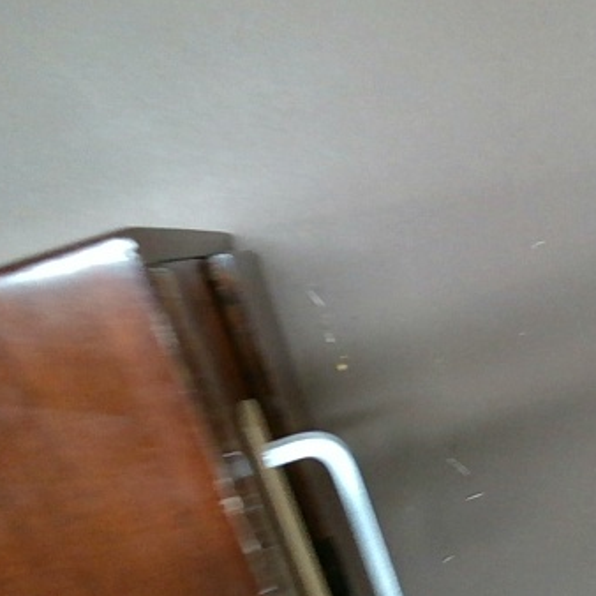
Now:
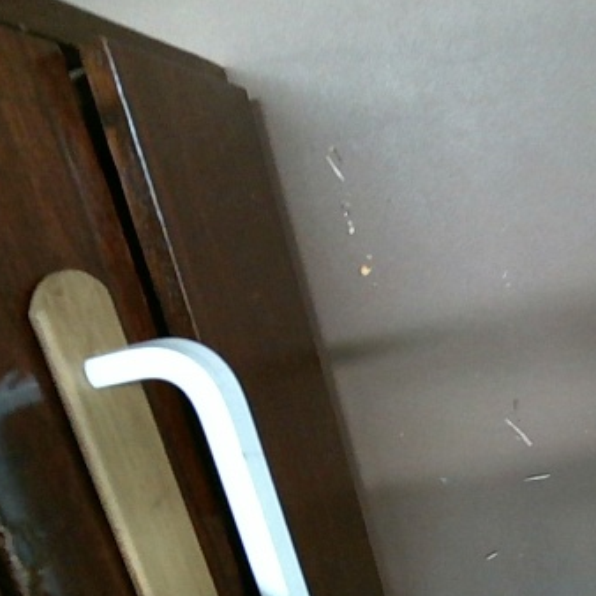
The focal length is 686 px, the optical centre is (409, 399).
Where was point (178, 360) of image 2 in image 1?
[325, 444]
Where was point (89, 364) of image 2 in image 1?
[264, 454]
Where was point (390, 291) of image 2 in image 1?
[360, 379]
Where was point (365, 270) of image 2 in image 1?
[341, 367]
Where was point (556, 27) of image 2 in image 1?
[457, 201]
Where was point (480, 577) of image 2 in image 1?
[441, 576]
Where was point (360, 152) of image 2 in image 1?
[333, 286]
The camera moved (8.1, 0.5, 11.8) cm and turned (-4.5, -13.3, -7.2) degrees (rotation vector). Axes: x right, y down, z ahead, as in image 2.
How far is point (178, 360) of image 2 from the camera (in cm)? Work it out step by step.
Match in image 1: (325, 444)
Lens distortion: small
Without the rotation = (325, 444) rotated by (4.5, 13.3, 7.2) degrees = (483, 389)
Disparity in x = 483 - 178 = 305 px
Pixels from centre = 483 - 409 = 74 px
Depth = (focal length × move right - pixels from centre × move ahead) / disparity = (686 × 8.1 - 74 × 11.8) / 305 = (5556.6 - 873.2) / 305 = 4683.4 / 305 = 15.4 cm
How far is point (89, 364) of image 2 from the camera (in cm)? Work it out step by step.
Match in image 1: (264, 454)
Lens distortion: small
Without the rotation = (264, 454) rotated by (4.5, 13.3, 7.2) degrees = (423, 391)
Disparity in x = 423 - 89 = 334 px
Pixels from centre = 423 - 409 = 14 px
Depth = (focal length × move right - pixels from centre × move ahead) / disparity = (686 × 8.1 - 14 × 11.8) / 334 = (5556.6 - 165.2) / 334 = 5391.4 / 334 = 16.1 cm
